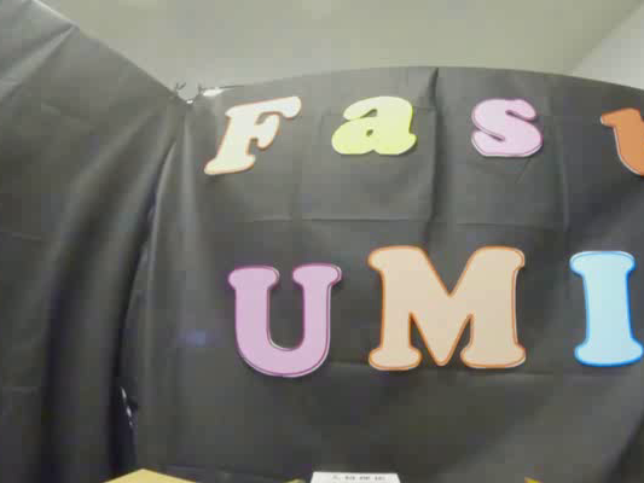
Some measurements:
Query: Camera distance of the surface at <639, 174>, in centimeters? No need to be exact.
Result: About 82 cm
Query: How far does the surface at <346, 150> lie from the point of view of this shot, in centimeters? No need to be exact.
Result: About 114 cm
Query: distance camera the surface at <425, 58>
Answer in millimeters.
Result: About 1384 mm
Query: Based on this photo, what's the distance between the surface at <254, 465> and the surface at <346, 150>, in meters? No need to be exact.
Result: About 1.02 m
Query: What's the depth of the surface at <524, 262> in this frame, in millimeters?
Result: About 850 mm
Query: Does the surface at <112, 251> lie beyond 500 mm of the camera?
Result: Yes
